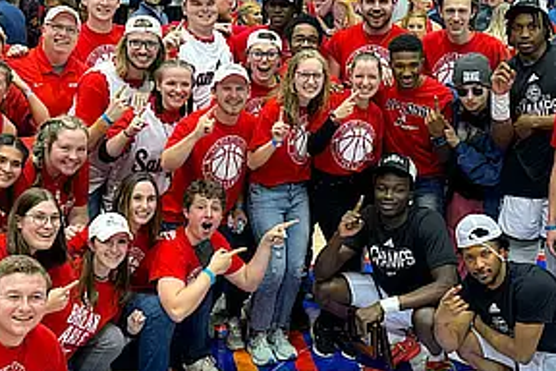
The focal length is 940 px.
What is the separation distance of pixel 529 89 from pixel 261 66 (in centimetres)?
124

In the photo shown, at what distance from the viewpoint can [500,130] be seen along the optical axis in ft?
14.1

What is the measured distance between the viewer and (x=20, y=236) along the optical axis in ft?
10.4

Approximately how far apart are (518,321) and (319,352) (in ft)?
4.11

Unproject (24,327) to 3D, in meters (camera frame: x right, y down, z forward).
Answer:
(-0.74, 0.41, 2.69)

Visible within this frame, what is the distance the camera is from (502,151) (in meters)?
4.43

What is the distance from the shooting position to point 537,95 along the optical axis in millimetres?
4324

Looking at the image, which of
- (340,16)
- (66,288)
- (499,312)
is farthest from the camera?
(340,16)

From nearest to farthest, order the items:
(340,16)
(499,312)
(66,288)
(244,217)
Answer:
1. (66,288)
2. (499,312)
3. (244,217)
4. (340,16)

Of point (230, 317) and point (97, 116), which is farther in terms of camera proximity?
point (230, 317)

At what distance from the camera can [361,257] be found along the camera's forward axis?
445cm

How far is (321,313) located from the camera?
4.68 m

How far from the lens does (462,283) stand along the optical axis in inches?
159

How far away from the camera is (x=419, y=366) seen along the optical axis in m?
4.50

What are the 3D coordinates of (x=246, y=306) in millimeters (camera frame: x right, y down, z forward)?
(-164, 611, 4782)

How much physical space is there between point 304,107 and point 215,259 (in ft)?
3.01

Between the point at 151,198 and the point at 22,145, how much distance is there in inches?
22.7

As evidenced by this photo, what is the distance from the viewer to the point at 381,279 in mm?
4329

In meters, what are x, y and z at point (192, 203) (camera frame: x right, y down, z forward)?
(-0.36, 0.08, 3.88)

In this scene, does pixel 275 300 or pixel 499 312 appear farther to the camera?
pixel 275 300

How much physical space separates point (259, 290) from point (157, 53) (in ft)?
3.98

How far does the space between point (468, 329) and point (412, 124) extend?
1.07 meters
